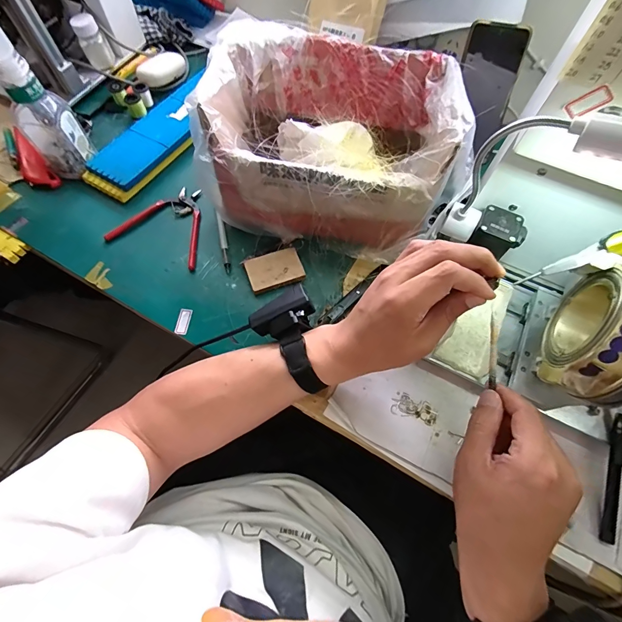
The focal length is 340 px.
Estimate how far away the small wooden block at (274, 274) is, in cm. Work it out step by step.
Opposite edges: (248, 279), (301, 262)
Real span across the view ≈ 7.4 cm
Apparent span = √((301 − 248)² + (279 − 262)²) = 56 px
Distance from the camera = focal length × real span / apparent span = 340 × 7.4 / 56 = 44.9 cm
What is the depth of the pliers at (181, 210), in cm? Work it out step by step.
Opposite edges: (103, 237), (198, 236)
Real span across the view ≈ 13.8 cm
Apparent span = √((198 − 103)² + (237 − 236)²) = 95 px
Distance from the camera = focal length × real span / apparent span = 340 × 13.8 / 95 = 49.4 cm
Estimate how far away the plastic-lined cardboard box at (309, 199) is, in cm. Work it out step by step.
Opposite edges: (188, 111), (472, 166)
Real span across the view ≈ 36.7 cm
Apparent span = √((472 − 188)² + (166 − 111)²) = 289 px
Distance from the camera = focal length × real span / apparent span = 340 × 36.7 / 289 = 43.2 cm
